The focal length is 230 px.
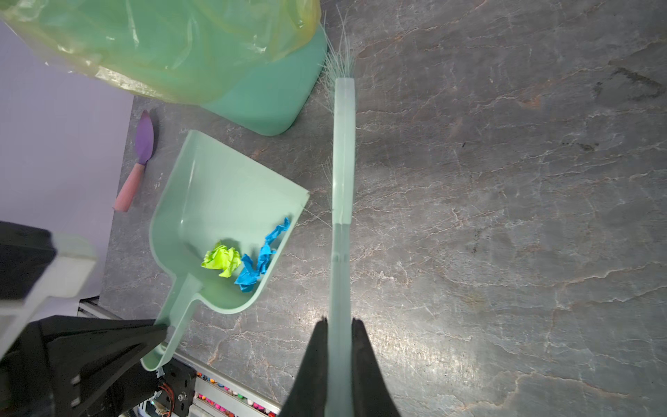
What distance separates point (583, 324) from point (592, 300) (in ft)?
0.074

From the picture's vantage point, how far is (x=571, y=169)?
9.29 inches

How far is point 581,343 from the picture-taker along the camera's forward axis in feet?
0.720

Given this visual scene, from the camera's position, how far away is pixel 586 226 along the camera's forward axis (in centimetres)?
22.7

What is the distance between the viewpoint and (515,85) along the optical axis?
26.2 cm

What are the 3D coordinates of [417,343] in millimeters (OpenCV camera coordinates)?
(93, 156, 274)

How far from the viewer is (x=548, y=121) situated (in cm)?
24.7

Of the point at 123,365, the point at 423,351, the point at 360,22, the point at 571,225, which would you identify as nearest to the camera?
the point at 123,365

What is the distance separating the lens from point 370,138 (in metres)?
0.322

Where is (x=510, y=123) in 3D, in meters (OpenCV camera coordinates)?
(0.192, -0.081, 0.261)

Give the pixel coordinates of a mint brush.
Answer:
[343,144]

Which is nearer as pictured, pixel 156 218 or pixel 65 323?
pixel 65 323

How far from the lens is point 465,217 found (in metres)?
0.268

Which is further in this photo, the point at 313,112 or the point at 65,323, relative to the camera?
the point at 313,112

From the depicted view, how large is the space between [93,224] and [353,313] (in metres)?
0.684

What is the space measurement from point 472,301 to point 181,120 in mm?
591

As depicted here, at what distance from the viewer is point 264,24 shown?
0.222 metres

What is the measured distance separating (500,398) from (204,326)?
1.423 feet
